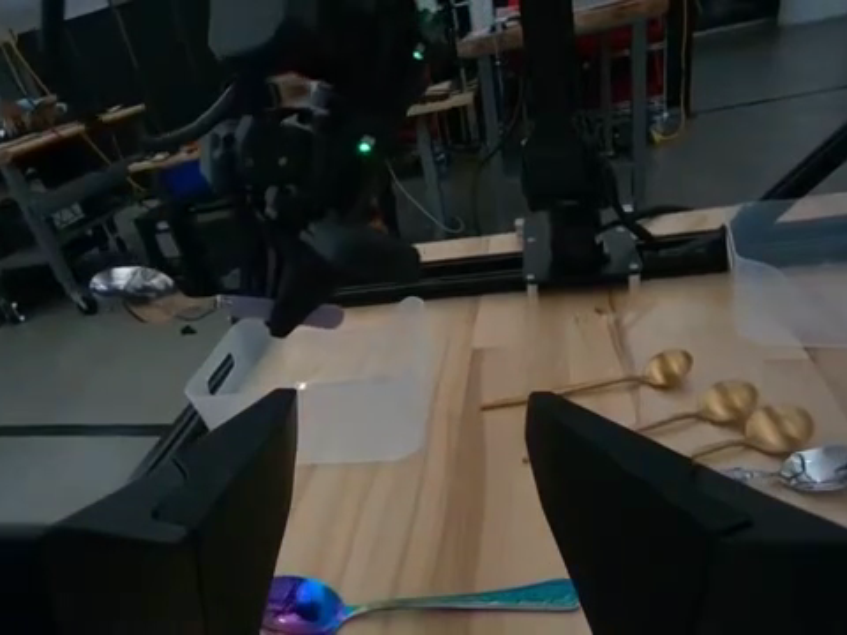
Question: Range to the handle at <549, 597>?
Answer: 33.1 cm

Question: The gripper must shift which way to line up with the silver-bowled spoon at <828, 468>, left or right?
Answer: right

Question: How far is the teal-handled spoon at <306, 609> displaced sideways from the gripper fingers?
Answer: left 4.9 cm

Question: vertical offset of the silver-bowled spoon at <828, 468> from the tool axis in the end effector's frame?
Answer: down 14.9 cm

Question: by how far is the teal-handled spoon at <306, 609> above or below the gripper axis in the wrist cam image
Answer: down 22.3 cm

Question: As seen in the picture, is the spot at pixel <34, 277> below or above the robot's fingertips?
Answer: above

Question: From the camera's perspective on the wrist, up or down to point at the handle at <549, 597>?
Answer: down

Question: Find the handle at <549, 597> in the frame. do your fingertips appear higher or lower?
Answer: higher

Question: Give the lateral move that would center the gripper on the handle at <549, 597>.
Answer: right 9.4 cm

